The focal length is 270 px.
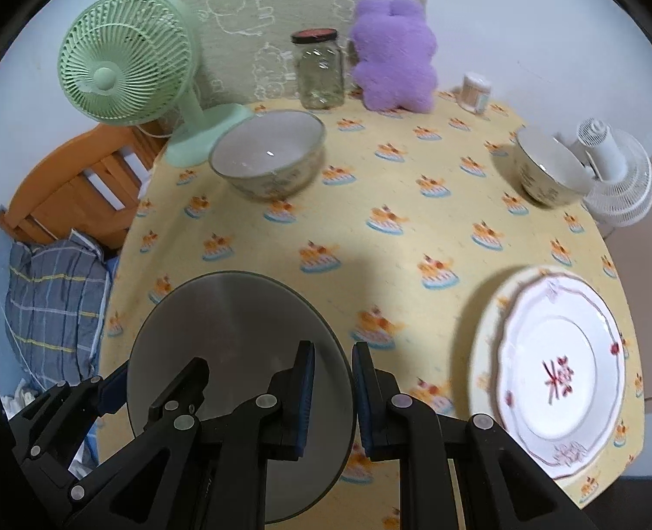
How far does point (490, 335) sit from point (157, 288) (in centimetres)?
33.1

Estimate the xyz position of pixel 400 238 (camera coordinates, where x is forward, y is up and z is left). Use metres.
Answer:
(0.263, 0.027, -0.075)

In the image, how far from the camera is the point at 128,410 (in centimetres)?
10.0

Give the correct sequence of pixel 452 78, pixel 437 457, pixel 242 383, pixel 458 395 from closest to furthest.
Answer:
pixel 437 457 → pixel 242 383 → pixel 458 395 → pixel 452 78

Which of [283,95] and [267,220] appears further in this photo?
[283,95]

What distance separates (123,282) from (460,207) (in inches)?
16.80

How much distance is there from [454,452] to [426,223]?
24.3 centimetres

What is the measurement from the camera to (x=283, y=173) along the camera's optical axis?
235 mm

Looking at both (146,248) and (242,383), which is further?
(146,248)

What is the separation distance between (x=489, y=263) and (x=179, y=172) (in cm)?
44.6

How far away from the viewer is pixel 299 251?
266 millimetres

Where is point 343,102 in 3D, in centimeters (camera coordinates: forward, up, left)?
(40.8, 28.8, -3.0)

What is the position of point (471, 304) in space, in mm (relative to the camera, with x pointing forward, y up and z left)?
(221, -36, -136)

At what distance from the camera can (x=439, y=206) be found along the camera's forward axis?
27.9cm

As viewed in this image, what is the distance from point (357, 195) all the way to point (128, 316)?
1.004 ft

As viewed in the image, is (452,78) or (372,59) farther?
(452,78)

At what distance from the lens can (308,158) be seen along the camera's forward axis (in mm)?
241

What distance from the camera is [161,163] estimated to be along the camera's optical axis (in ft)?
1.277

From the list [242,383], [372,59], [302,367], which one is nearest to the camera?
[302,367]

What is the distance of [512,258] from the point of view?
9.44 inches

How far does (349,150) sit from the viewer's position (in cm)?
33.7

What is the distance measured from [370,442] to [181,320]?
0.121m

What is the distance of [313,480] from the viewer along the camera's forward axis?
0.085 meters
